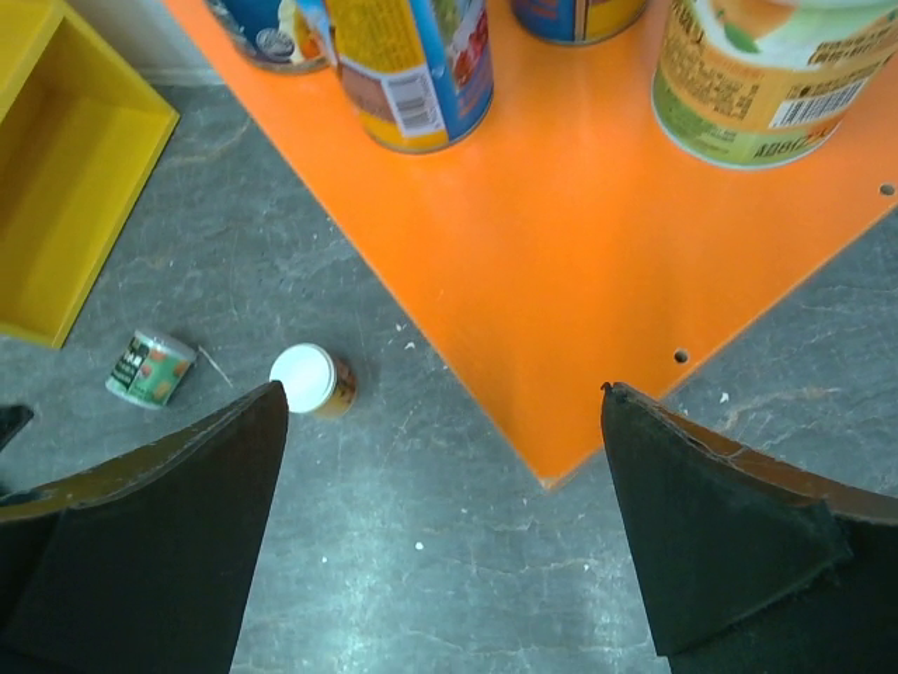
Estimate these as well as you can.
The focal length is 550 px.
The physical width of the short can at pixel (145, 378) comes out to 0.06 metres.
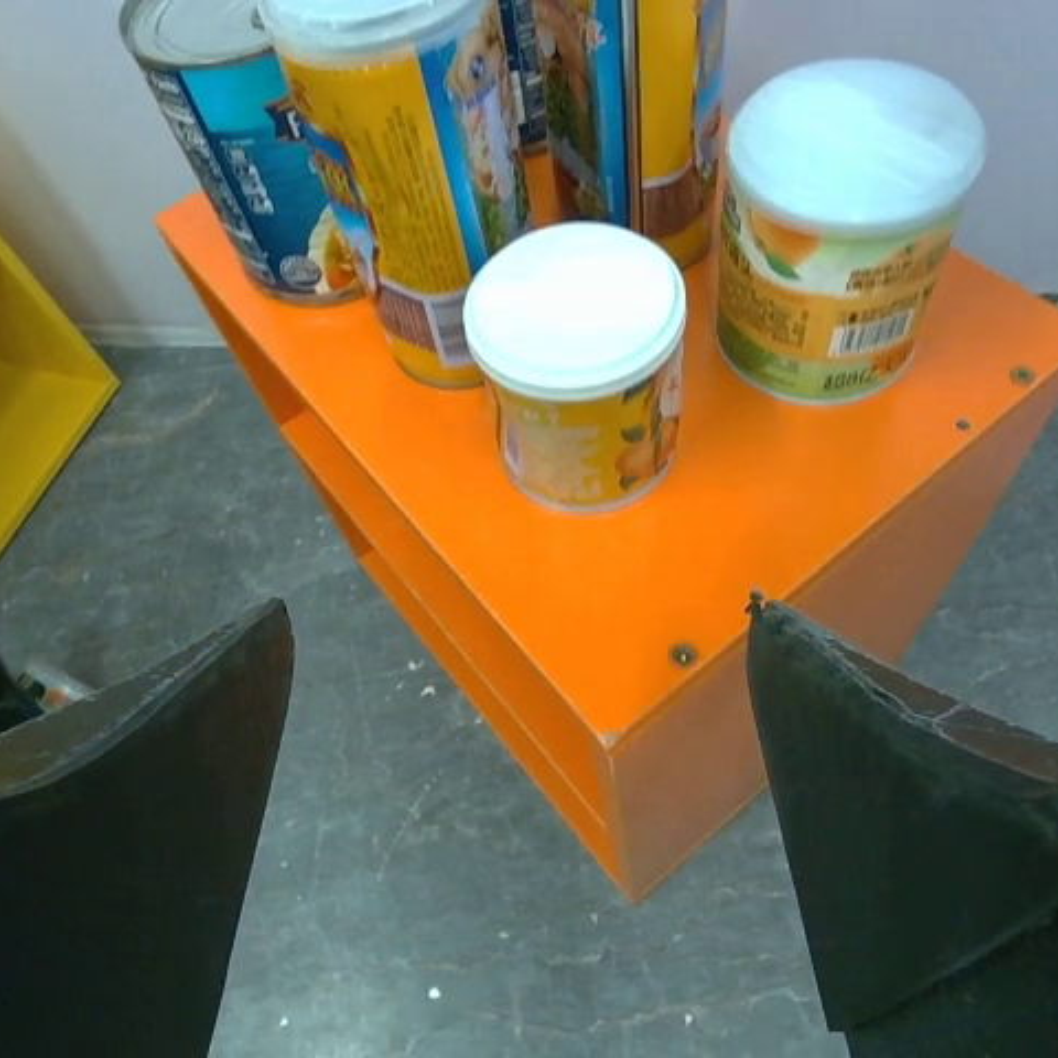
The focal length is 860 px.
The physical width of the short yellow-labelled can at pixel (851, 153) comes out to 0.07 metres.
